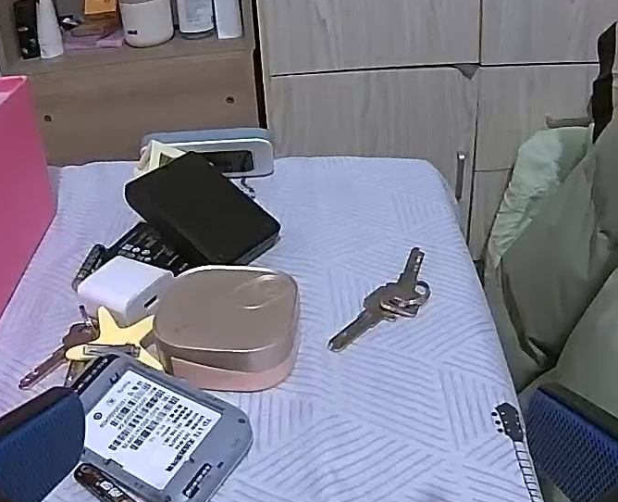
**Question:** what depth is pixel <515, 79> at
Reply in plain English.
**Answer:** In this image, the depth of pixel <515, 79> is roughly 1175 mm.

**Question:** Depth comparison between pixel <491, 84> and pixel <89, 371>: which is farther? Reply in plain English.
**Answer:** From the camera's viewpoint, the farther of pixel <491, 84> and pixel <89, 371> is pixel <491, 84>.

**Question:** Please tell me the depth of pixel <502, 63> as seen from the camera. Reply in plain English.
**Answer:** The z-distance from the camera to pixel <502, 63> is 1166 mm.

